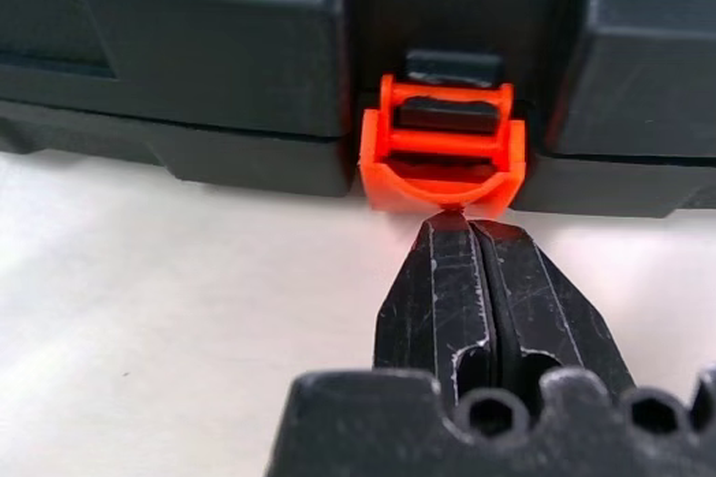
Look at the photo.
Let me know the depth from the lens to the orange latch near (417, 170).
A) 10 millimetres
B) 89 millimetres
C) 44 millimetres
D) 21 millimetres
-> B) 89 millimetres
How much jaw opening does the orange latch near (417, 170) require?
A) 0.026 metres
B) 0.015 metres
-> A) 0.026 metres
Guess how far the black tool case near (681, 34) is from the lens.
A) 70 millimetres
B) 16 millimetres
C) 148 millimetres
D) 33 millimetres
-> A) 70 millimetres
